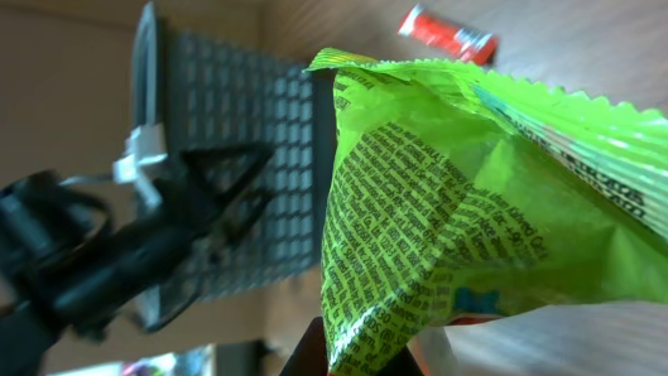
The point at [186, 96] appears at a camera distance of 53.4 centimetres.
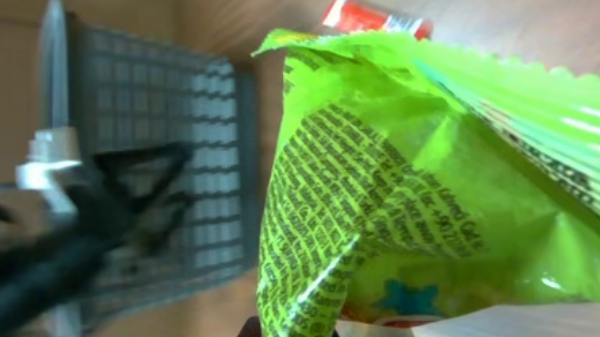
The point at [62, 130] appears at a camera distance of 37.7 centimetres.
